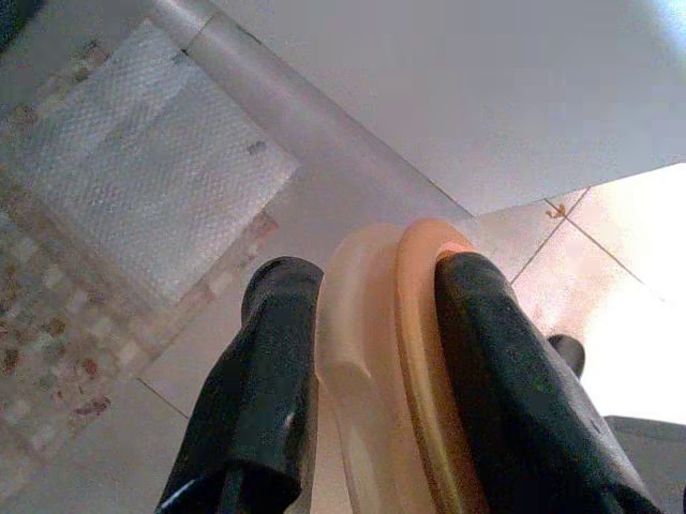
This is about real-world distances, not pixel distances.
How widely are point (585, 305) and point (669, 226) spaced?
0.175m

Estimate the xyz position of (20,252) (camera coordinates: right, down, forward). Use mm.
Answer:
(-445, -9, 586)

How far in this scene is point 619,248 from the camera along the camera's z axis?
2.071ft

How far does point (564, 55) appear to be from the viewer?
230 millimetres

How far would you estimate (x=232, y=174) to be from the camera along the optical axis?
59.0 cm

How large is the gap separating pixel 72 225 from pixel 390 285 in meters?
0.636

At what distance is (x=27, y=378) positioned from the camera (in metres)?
0.592

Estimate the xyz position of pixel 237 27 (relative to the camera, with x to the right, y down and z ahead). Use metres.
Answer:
(-0.150, -0.323, 0.596)

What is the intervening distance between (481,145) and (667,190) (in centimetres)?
42.7

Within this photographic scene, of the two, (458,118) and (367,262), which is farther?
(458,118)

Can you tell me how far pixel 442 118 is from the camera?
0.403 meters

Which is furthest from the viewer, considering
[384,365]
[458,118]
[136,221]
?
[136,221]

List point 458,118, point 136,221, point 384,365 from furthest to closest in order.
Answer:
point 136,221, point 458,118, point 384,365

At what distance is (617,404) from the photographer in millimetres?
629

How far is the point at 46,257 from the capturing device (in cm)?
58.7

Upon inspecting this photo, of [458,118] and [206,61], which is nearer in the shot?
[458,118]

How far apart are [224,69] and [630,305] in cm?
67.9

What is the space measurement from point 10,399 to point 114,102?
43.6cm

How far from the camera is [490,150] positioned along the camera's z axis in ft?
1.288

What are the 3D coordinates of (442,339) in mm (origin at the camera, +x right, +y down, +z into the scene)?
(16, 14, 72)

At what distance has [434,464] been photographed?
59 mm

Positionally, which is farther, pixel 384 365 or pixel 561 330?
pixel 561 330

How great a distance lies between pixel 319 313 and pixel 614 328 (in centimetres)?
69.5
